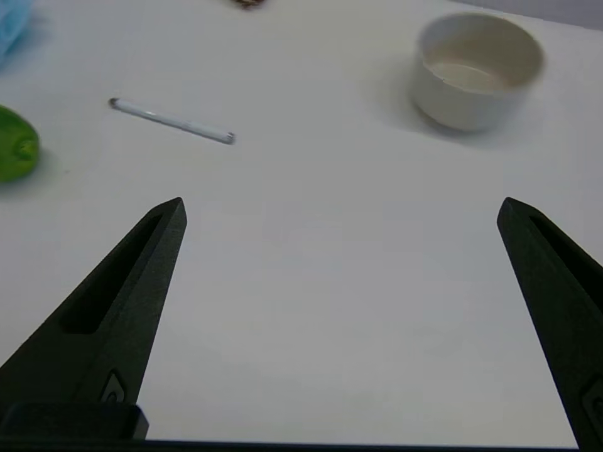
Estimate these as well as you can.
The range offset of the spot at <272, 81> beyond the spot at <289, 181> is 6.9 cm.
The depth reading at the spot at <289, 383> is 28.1 cm.
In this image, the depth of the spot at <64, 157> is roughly 38.3 cm.
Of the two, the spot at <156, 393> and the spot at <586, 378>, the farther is the spot at <156, 393>.
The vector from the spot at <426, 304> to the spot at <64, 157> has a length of 34.8 cm.
